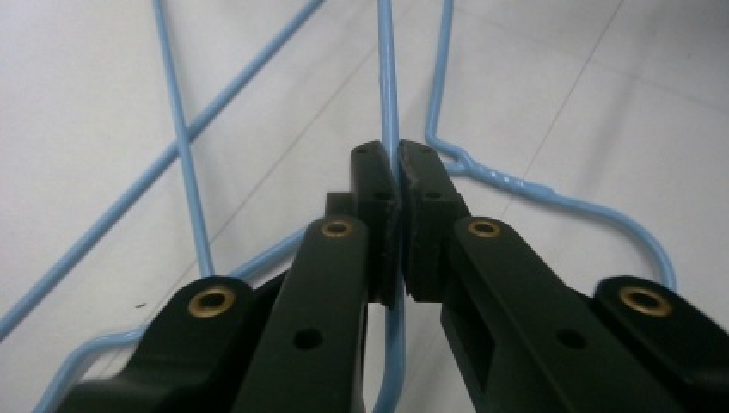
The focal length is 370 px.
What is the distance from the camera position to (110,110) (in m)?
0.181

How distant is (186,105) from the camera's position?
179 millimetres

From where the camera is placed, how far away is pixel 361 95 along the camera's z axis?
0.575 ft

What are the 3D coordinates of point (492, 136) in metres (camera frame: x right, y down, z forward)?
(0.055, -0.030, 0.161)

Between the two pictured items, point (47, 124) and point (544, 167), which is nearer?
point (544, 167)

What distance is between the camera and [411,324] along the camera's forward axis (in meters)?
0.131

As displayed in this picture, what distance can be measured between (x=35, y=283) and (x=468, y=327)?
0.167 m

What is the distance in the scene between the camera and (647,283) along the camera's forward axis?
0.066 meters

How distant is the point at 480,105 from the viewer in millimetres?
168

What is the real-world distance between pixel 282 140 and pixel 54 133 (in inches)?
4.43

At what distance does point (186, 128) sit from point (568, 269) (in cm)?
17.2

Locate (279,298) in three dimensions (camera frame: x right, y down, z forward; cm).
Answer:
(-1.4, 1.5, 6.1)

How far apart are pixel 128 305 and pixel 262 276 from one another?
0.171 feet

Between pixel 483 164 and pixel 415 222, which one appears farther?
pixel 483 164

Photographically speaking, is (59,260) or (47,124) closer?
(59,260)

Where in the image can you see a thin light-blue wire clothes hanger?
[389,104]

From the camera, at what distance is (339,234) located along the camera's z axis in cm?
7.9

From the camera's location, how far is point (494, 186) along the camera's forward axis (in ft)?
0.495
